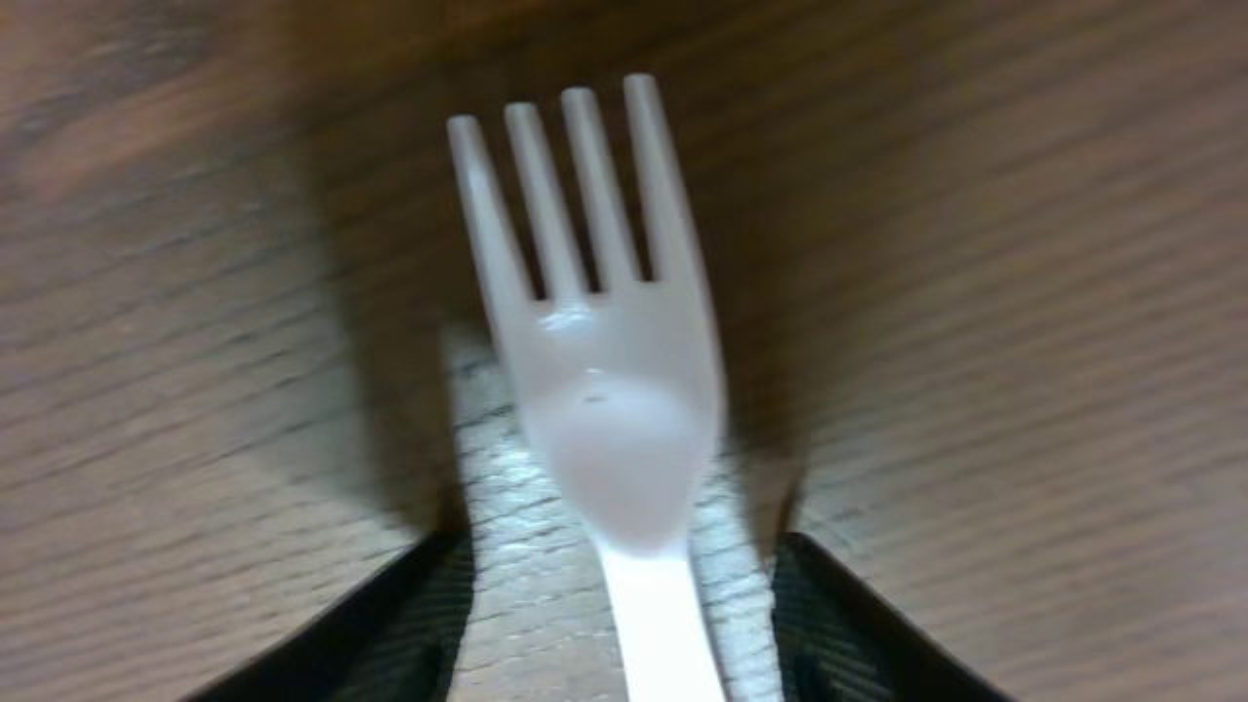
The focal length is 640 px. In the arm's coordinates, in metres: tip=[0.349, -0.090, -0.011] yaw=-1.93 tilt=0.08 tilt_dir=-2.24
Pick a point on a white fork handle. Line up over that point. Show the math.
White fork handle: pixel (665, 644)
Going straight down, the gripper lands at: (615, 562)
Gap right in the picture ≈ 0.008 m
Gap up in the picture ≈ -0.019 m
Picture right, in the arm's axes = (cos(yaw), sin(yaw)) = (cos(-1.93), sin(-1.93)) = (-0.352, -0.936)
Picture up, in the arm's axes = (-sin(yaw), cos(yaw)) = (0.936, -0.352)
Move = gap right × picture right + gap up × picture up = 0.008 × (-0.352, -0.936) + (-0.019) × (0.936, -0.352) = (-0.021, -0.001) m
New position = tip + move = (0.349, -0.090) + (-0.021, -0.001) = (0.328, -0.091) m
Distance to move = √((-0.021)² + (-0.001)²) = 0.021 m
Lined up before moving (within 0.02 m)? 0.021 ≥ 0.02, so no
